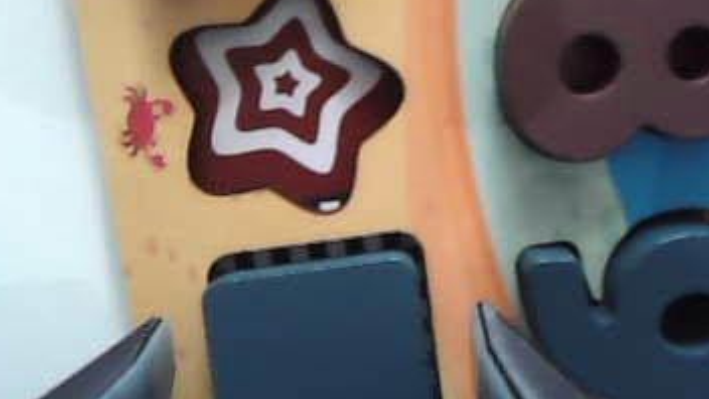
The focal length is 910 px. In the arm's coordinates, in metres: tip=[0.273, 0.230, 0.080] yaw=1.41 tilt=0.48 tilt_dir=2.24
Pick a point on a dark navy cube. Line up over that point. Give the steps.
Dark navy cube: at (325, 369)
Where the gripper would land: (319, 337)
Gap right in the image ≈ 0.001 m
Gap up in the image ≈ -0.005 m
Image right, in the arm's axes = (cos(yaw), sin(yaw)) = (cos(1.41), sin(1.41)) = (0.160, 0.987)
Image up, in the arm's axes = (-sin(yaw), cos(yaw)) = (-0.987, 0.160)
Move = gap right * image right + gap up * image up = 0.001 * (0.160, 0.987) + (-0.005) * (-0.987, 0.160) = (0.005, 0.000) m
Goal = tip + move = (0.273, 0.230) + (0.005, 0.000) = (0.278, 0.230) m
Distance to move = sqrt(0.005^2 + 0.000^2) = 0.005 m
Lined up already (within 0.02 m)? 0.005 < 0.02, so yes
